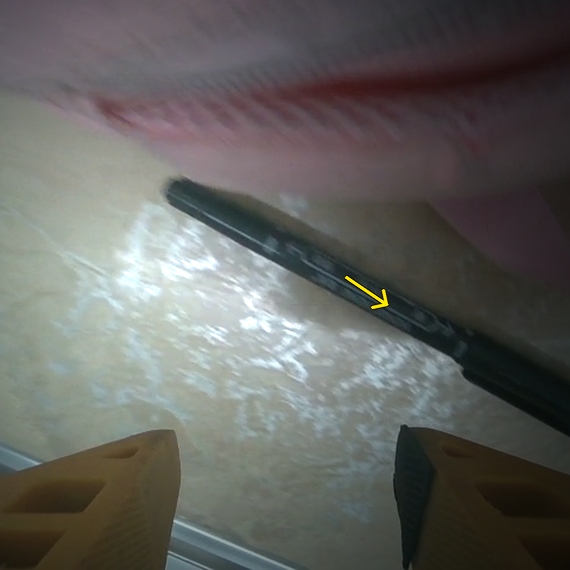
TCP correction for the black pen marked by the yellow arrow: Right 1 inch, up 0 inches
